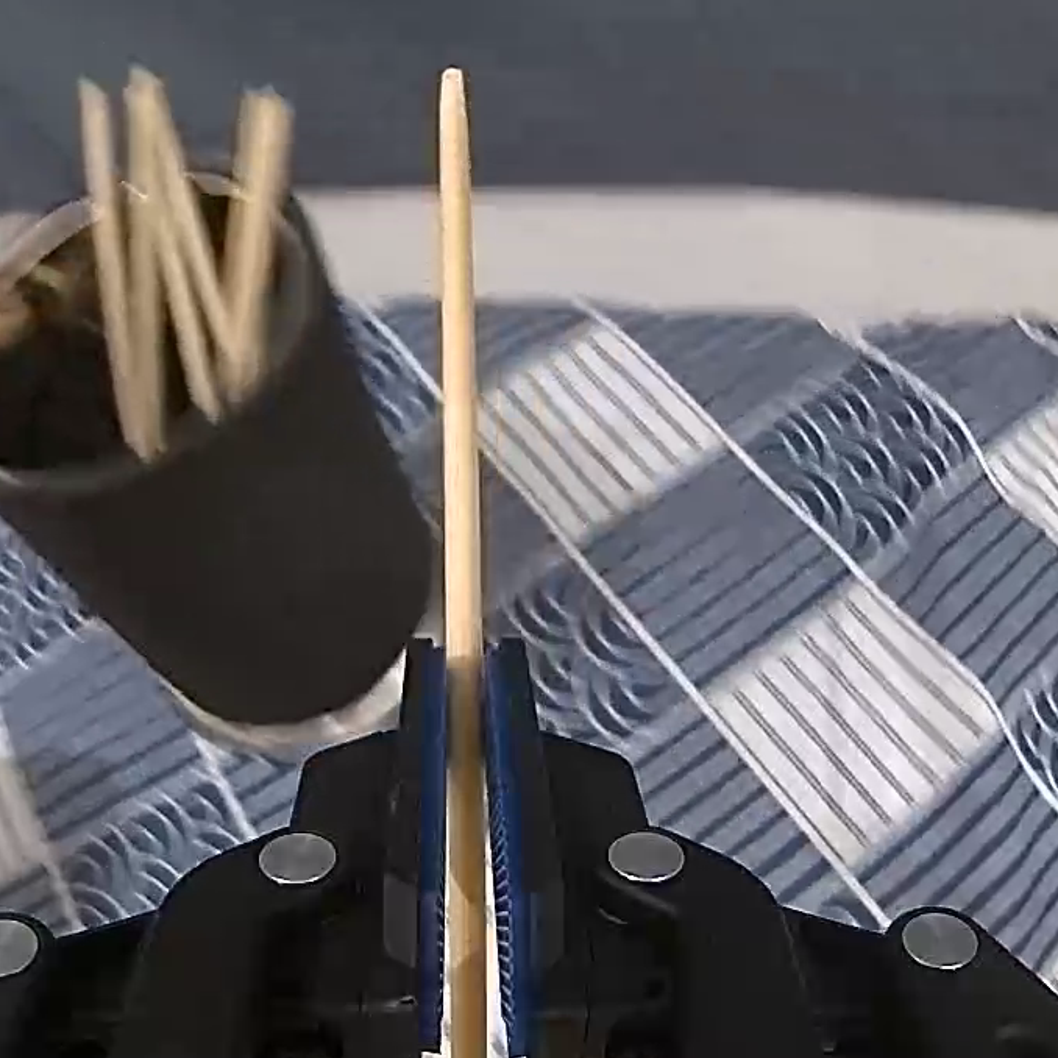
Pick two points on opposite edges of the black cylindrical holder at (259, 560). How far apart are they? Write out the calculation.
Real size ≈ 9.1 cm
Opposite edges: (49, 561), (379, 429)
Size in pixels = √((379 − 49)² + (561 − 429)²) = 355 px
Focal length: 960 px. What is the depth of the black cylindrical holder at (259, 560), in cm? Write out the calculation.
Distance from the camera = focal length × real size ÷ size in pixels = 960 × 9.1 ÷ 355 = 24.6 cm
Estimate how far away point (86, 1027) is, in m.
0.07
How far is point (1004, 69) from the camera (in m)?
0.32
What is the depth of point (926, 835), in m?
0.26
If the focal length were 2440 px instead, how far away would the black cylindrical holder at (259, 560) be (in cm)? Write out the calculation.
Distance from the camera = focal length × real size ÷ size in pixels = 2440 × 9.1 ÷ 355 = 62.5 cm
